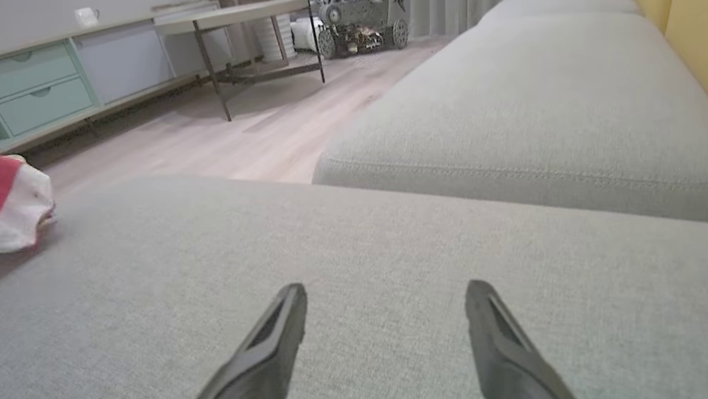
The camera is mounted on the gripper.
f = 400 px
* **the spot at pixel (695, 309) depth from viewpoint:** 7 inches
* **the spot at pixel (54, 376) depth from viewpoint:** 9 inches
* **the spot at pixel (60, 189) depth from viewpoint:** 66 inches
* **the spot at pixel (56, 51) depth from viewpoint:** 78 inches
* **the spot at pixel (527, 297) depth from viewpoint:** 8 inches
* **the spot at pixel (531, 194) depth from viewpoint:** 18 inches
